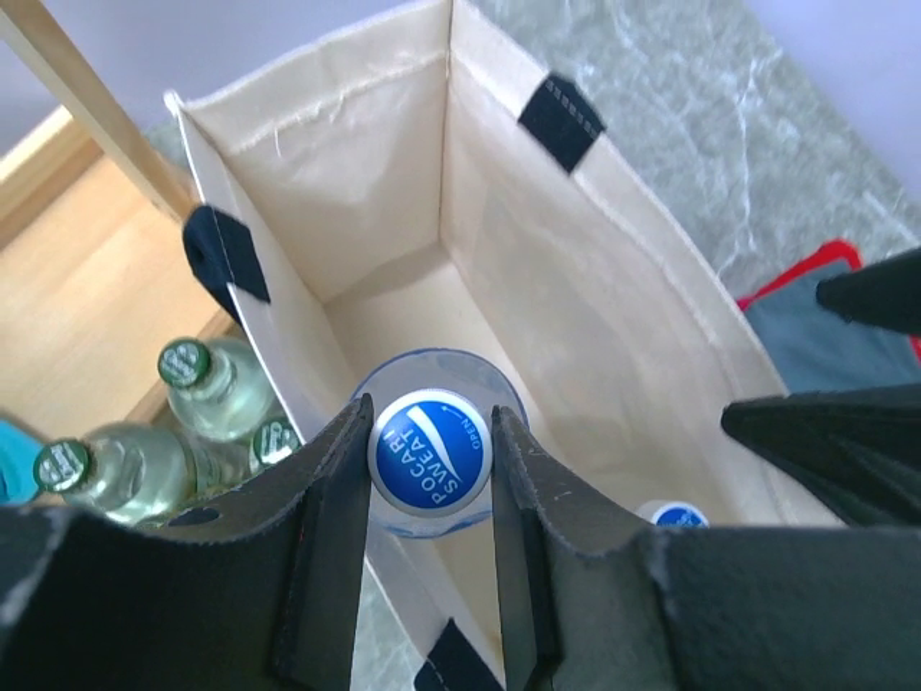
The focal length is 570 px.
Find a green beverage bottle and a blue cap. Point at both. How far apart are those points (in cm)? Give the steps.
Green beverage bottle: pixel (222, 395), depth ≈ 32.0 cm
Blue cap: pixel (429, 445), depth ≈ 12.7 cm
Difference across the image ≈ 12.8 cm
Depth difference = 32.0 - 12.7 = 19.3 cm
Distance = √(difference across the image² + depth difference²) = √(12.8² + 19.3²) = 23.2 cm
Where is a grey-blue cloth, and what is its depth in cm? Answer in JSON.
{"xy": [820, 353], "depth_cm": 44.8}
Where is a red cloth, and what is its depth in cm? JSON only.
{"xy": [836, 251], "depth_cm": 47.9}
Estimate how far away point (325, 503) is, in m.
0.090
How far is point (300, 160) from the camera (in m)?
0.289
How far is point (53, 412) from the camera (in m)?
0.437
